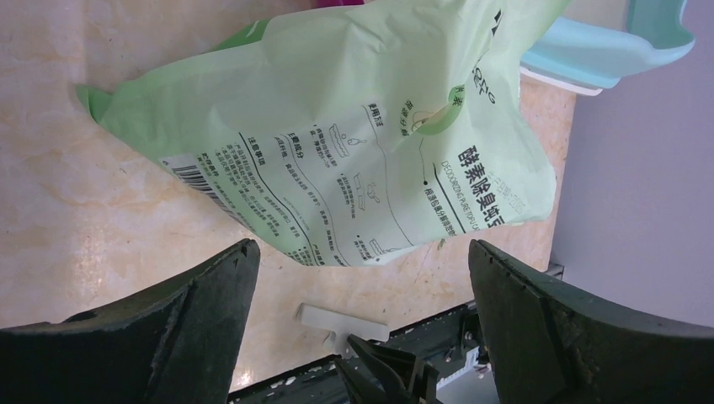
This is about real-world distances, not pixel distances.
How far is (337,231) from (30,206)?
0.20m

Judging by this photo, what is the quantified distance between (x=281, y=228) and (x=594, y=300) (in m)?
0.21

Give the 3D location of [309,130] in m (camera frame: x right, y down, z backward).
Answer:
(-0.030, -0.040, -0.205)

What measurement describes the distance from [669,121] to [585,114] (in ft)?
0.49

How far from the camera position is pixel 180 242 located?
0.29m

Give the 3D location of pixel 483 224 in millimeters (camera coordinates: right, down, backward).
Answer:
(79, 15, -238)

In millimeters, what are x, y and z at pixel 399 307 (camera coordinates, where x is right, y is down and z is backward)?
(49, 143, -491)

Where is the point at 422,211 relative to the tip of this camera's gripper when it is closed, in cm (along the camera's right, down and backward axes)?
(3.5, -1.3, -6.9)

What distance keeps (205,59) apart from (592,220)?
85.0 centimetres

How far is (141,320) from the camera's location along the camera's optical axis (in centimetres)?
7.1

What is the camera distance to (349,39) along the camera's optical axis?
0.521ft

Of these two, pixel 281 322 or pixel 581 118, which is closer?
pixel 281 322

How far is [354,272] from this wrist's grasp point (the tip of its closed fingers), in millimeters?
284

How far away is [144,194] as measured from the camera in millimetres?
271

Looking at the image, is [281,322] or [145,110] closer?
[145,110]

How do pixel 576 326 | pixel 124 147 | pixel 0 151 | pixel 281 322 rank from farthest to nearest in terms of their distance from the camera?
pixel 281 322 → pixel 124 147 → pixel 0 151 → pixel 576 326

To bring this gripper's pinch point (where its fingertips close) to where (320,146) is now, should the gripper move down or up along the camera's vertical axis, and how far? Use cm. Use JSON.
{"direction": "up", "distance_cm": 5.1}

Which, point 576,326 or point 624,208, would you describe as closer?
point 576,326

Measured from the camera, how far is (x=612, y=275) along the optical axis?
774 mm

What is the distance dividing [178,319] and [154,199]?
0.23 m

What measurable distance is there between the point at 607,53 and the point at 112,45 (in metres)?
0.49

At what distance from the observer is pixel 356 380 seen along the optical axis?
37.8 centimetres

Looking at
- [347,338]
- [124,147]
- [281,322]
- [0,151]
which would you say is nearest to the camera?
[0,151]

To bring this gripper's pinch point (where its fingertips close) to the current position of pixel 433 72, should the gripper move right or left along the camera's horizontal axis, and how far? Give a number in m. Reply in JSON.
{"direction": "right", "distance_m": 0.030}

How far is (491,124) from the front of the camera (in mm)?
199

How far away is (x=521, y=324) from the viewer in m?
0.10

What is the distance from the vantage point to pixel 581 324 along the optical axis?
72 millimetres
